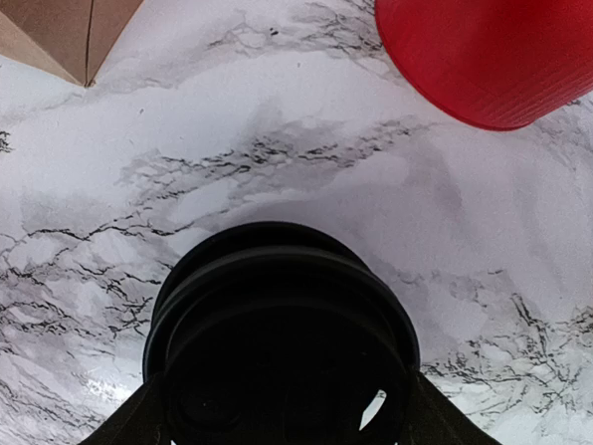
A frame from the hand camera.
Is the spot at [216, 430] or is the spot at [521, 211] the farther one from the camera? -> the spot at [521, 211]
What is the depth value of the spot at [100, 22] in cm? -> roughly 11.4 centimetres
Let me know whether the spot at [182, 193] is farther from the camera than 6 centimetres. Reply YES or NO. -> YES
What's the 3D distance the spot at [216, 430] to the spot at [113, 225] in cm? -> roughly 9.1 centimetres
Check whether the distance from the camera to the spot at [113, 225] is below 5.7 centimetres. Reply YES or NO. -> NO
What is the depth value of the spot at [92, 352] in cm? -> roughly 12.6 centimetres
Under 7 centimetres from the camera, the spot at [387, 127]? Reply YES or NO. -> NO
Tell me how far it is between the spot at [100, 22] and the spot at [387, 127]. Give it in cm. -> roughly 13.2 centimetres
